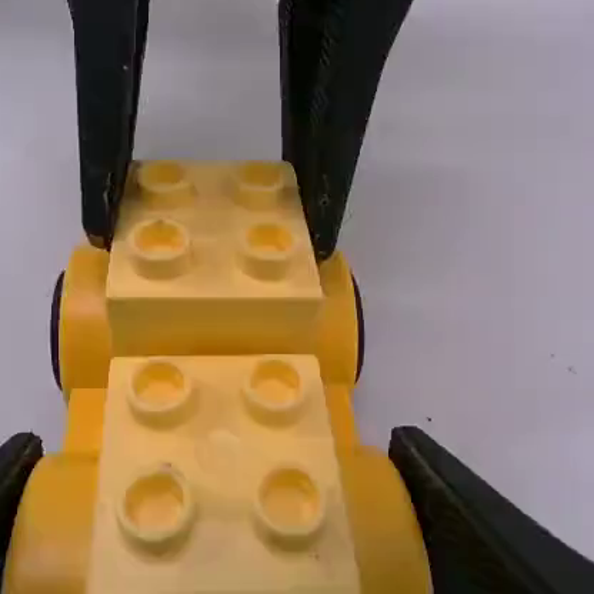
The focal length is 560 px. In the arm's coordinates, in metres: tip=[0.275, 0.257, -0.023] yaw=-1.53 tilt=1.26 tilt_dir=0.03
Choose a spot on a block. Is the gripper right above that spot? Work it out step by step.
Block: pixel (222, 494)
Spot straight below the gripper: (222, 463)
Offset right in the picture: about -0.001 m
Offset up in the picture: about -0.014 m
Picture right, in the arm's axes = (cos(yaw), sin(yaw)) = (cos(-1.53), sin(-1.53)) = (0.041, -0.999)
Picture up, in the arm's axes = (-sin(yaw), cos(yaw)) = (0.999, 0.041)
Move = offset right * picture right + offset up * picture up = -0.001 * (0.041, -0.999) + (-0.014) * (0.999, 0.041) = (-0.014, 0.000) m
Goal = tip + move = (0.275, 0.257) + (-0.014, 0.000) = (0.261, 0.257) m
Length of the move = sqrt((-0.014)^2 + 0.000^2) = 0.014 m
Lined up (within 0.02 m)? 0.014 < 0.02, so yes
